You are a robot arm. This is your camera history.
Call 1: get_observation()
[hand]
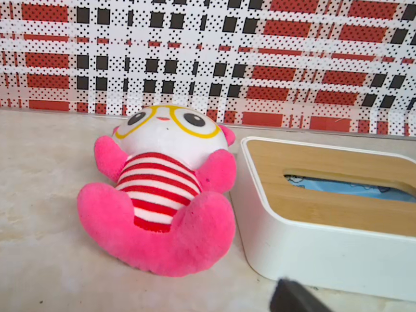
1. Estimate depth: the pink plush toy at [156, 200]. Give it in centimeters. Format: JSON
{"estimate_cm": 25.6}
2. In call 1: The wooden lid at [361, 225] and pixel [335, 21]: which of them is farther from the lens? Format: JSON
{"estimate": "pixel [335, 21]"}
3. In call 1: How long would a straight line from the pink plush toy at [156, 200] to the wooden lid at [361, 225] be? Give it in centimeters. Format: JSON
{"estimate_cm": 15.8}
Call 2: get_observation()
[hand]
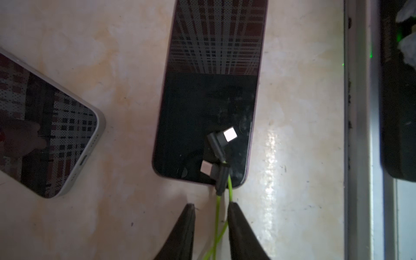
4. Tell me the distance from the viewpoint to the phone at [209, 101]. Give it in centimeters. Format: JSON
{"estimate_cm": 11.2}
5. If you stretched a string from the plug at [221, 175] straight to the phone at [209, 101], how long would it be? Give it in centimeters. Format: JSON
{"estimate_cm": 5.1}
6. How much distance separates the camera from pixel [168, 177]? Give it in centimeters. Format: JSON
{"estimate_cm": 11.1}
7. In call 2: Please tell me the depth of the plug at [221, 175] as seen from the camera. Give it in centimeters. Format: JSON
{"estimate_cm": 9.8}
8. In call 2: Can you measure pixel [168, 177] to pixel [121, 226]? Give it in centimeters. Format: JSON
{"estimate_cm": 5.1}
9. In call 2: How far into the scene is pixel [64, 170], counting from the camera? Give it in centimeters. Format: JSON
{"estimate_cm": 11.1}
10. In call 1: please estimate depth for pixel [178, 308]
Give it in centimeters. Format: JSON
{"estimate_cm": 26.6}
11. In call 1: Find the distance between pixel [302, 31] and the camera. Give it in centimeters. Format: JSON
{"estimate_cm": 53.4}
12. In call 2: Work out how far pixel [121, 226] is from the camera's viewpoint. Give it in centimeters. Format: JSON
{"estimate_cm": 11.2}
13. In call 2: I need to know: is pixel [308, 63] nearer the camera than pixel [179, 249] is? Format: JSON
{"estimate": false}
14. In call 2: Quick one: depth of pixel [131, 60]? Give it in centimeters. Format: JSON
{"estimate_cm": 12.2}
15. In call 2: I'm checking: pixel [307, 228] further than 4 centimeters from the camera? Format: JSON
{"estimate": true}
